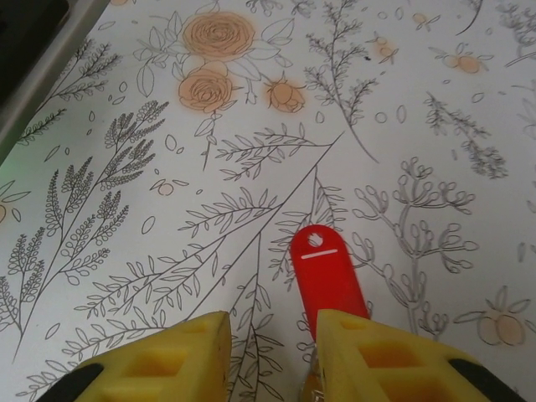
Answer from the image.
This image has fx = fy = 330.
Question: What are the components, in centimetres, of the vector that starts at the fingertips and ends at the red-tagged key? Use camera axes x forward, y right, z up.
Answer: 2.5, 2.0, 0.5

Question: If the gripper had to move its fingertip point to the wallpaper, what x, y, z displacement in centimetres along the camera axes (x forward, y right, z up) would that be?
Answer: 5.7, -3.2, 6.8

